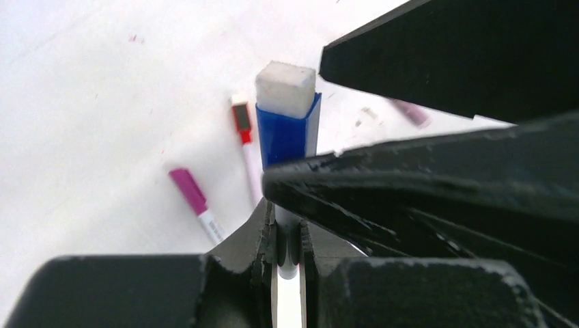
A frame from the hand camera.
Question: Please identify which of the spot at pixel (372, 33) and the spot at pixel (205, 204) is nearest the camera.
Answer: I'd say the spot at pixel (372, 33).

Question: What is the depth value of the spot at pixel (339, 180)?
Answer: Around 63mm.

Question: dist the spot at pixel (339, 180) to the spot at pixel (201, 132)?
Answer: 210mm

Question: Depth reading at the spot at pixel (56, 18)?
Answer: Estimated at 235mm.

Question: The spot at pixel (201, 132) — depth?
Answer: I'd say 251mm.

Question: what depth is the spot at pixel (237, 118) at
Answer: Its depth is about 247mm.

